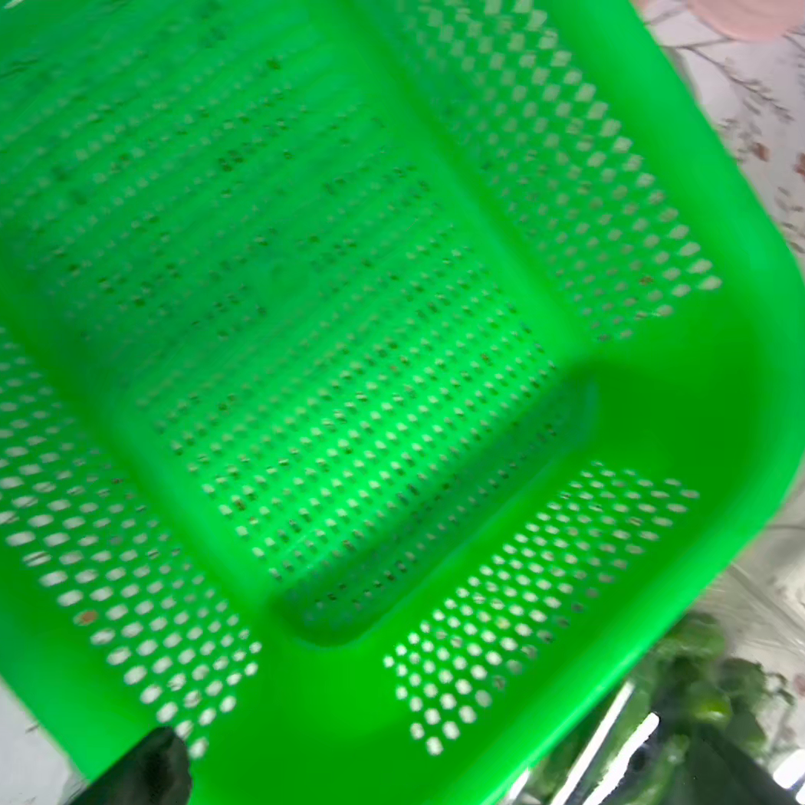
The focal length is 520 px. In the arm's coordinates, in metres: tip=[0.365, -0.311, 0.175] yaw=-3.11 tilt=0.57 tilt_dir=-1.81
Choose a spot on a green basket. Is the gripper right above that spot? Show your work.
Green basket: at (279, 333)
Where the gripper would land: (376, 596)
Error right in the picture ≈ -0.046 m
Error up in the picture ≈ 0.118 m
Picture right, in the arm's axes = (cos(yaw), sin(yaw)) = (cos(-3.11), sin(-3.11)) = (-1.000, -0.032)
Picture up, in the arm's axes = (-sin(yaw), cos(yaw)) = (0.032, -1.000)
Move = error right × picture right + error up × picture up = -0.046 × (-1.000, -0.032) + 0.118 × (0.032, -1.000) = (0.050, -0.117) m
Goal = tip + move = (0.365, -0.311) + (0.050, -0.117) = (0.415, -0.428) m
Distance to move = √(0.050² + (-0.117)²) = 0.127 m
Lined up (within 0.02 m)? 0.127 ≥ 0.02, so no
